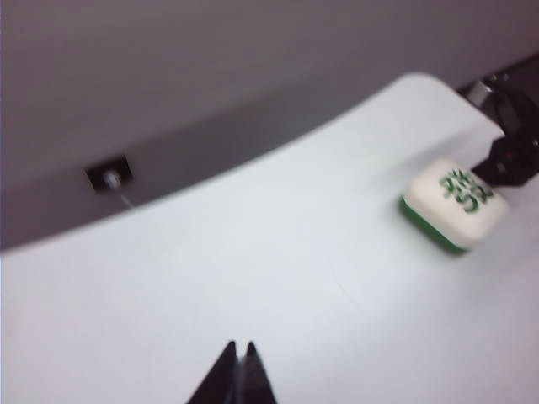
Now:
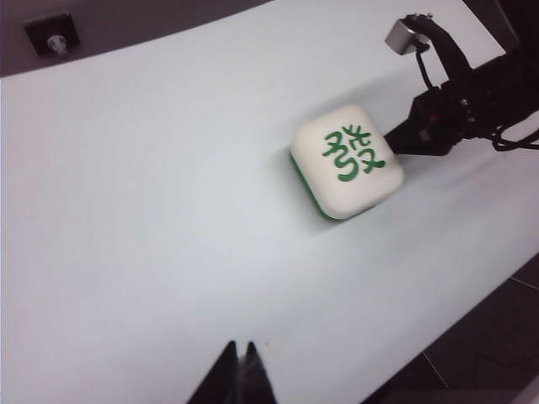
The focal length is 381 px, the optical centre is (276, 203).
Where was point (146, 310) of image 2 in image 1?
out of view
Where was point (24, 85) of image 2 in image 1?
[91, 238]
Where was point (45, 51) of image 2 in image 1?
[101, 186]
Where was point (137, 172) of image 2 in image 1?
[192, 313]
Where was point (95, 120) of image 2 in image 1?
[153, 265]
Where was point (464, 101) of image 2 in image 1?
moved
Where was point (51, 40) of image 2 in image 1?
[106, 175]
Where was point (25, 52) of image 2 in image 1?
[84, 190]
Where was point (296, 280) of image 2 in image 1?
out of view
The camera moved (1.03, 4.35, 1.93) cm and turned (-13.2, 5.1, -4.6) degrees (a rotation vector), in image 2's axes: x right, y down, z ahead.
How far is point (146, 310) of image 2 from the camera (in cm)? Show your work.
Match in image 1: out of view, so can't triangulate
Estimated depth ≈ 33.5 cm
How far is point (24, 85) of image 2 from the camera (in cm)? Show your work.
Match in image 1: (91, 238)
Lens distortion: small
With the camera's turn undone = (91, 238) rotated by (13.2, -5.1, 4.6) degrees = (46, 132)
Disparity in y = 132 − 85 = 47 px
Pixels from centre = 132 − 203 = -71 px
Depth = (focal length × move down − pixels from centre × move ahead) / disparity = (381 × 4.35 − (-71) × 1.93) / 47 = (1657.35 − (-137.03)) / 47 = 1794.38 / 47 = 38.2 cm
